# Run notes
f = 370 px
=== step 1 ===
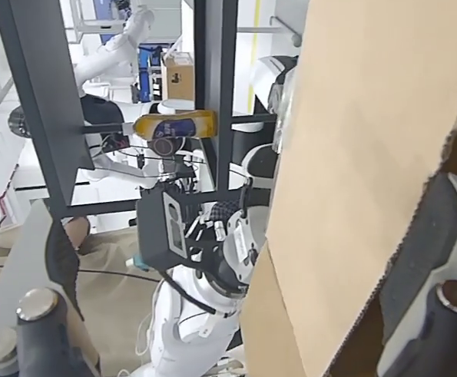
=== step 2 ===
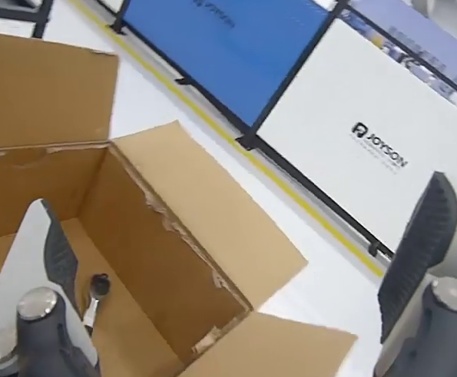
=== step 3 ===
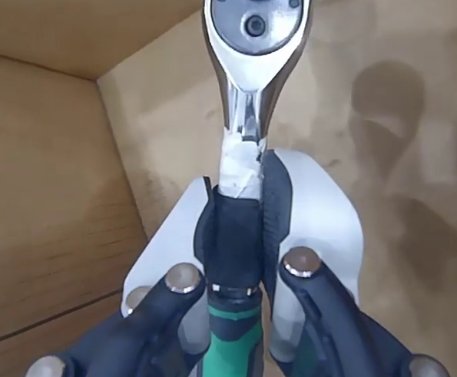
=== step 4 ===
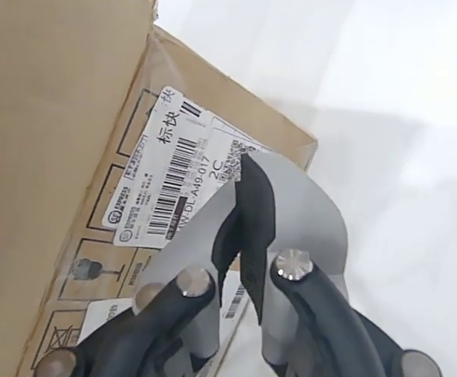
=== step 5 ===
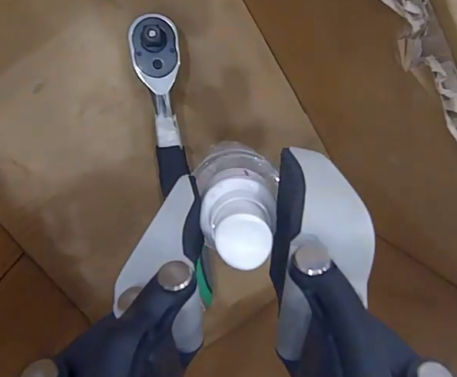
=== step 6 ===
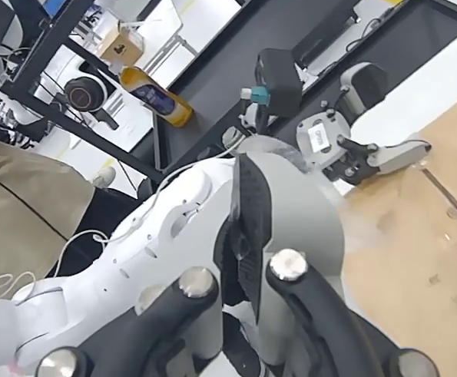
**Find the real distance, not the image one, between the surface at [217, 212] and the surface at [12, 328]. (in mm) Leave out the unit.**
486

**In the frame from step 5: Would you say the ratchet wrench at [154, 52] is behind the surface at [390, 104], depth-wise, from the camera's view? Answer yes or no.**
yes

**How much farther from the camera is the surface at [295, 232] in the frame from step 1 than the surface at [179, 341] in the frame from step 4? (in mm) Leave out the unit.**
132

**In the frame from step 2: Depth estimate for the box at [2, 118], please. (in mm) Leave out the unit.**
399

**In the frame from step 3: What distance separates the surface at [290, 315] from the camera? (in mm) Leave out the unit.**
86

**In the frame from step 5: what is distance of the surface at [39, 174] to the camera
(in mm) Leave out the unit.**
253

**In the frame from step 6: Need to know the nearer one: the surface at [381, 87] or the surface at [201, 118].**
surface at [381, 87]

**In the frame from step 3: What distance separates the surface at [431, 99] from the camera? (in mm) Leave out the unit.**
165

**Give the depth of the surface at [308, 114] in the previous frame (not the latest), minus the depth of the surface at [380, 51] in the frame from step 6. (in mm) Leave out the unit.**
-756

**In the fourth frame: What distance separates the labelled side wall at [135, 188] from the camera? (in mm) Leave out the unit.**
184

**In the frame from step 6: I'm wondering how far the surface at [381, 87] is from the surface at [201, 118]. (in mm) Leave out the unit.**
495

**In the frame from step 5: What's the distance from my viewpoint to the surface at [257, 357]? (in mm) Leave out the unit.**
266

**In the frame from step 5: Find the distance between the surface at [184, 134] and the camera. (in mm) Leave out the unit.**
258

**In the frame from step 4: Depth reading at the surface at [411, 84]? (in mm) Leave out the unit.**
235

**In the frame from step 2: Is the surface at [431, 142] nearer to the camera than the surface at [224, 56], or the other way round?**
surface at [431, 142]

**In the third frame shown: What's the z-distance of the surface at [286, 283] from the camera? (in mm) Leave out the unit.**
84

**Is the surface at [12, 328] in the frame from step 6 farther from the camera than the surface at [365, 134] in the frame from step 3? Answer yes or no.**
yes

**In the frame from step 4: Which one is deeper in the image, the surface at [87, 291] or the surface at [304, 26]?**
surface at [304, 26]

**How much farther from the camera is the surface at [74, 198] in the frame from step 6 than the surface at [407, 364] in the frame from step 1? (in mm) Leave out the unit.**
742

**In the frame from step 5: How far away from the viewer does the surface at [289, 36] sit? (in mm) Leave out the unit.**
211

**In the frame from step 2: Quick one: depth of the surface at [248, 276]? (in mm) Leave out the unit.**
452

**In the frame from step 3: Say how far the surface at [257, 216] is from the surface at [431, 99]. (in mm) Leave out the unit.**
115

